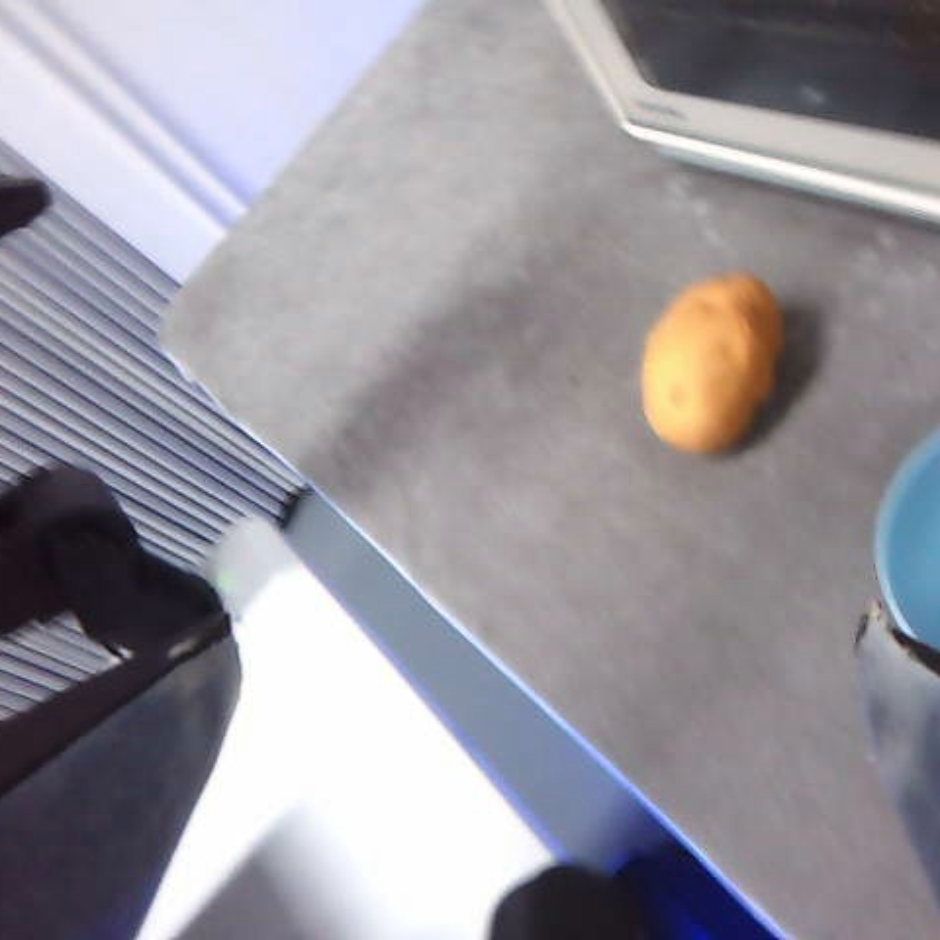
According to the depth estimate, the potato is 425mm from the camera.
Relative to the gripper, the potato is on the right.
